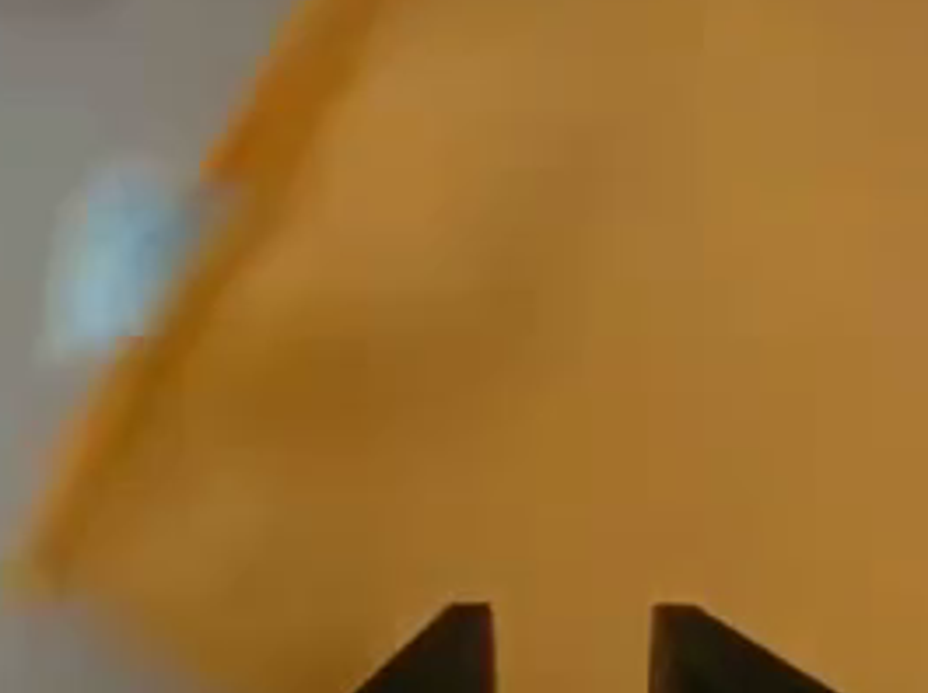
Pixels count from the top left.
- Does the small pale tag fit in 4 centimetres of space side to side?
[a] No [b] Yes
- b
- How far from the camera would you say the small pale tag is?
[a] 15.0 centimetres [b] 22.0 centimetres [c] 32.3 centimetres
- a
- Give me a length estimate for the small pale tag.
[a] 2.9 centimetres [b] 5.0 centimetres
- a
